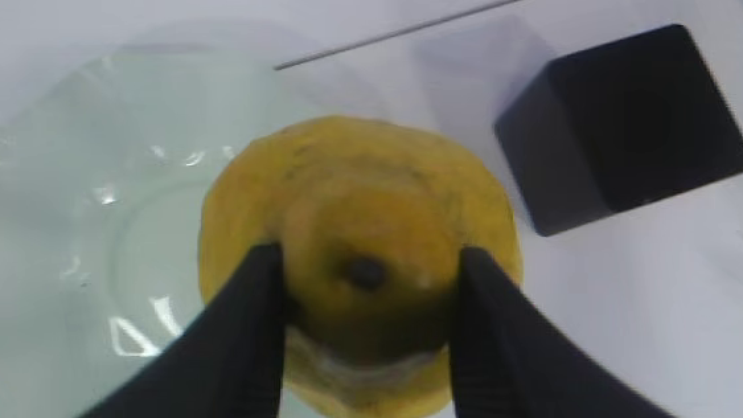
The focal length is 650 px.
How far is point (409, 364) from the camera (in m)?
0.111
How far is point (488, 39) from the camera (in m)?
0.418
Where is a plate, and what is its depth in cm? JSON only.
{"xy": [40, 238], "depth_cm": 34.7}
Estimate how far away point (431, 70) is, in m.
0.410
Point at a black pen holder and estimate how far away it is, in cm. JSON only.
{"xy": [627, 126], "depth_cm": 29.8}
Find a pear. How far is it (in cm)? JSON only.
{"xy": [356, 238], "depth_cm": 10.4}
